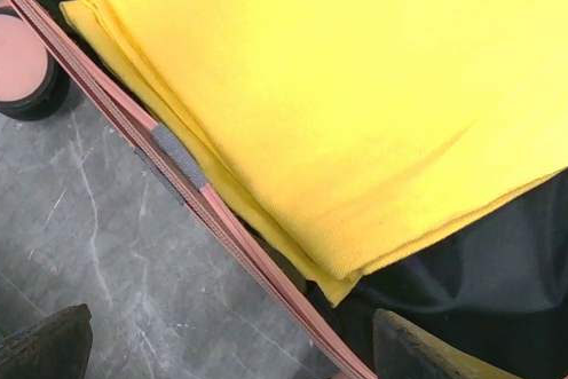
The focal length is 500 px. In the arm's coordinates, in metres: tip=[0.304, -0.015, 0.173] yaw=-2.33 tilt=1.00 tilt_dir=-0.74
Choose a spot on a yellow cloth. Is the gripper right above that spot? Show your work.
Yellow cloth: pixel (377, 104)
Spot straight below the gripper: (244, 315)
Offset right in the picture ≈ 0.070 m
Offset up in the picture ≈ 0.113 m
Picture right, in the arm's axes = (cos(yaw), sin(yaw)) = (cos(-2.33), sin(-2.33)) = (-0.688, -0.725)
Picture up, in the arm's axes = (-sin(yaw), cos(yaw)) = (0.725, -0.688)
Move = offset right × picture right + offset up × picture up = 0.070 × (-0.688, -0.725) + 0.113 × (0.725, -0.688) = (0.034, -0.128) m
Target = tip + move = (0.304, -0.015) + (0.034, -0.128) = (0.338, -0.143) m
Distance to move = √(0.034² + (-0.128)²) = 0.132 m
Lined up (within 0.02 m)? 0.132 ≥ 0.02, so no
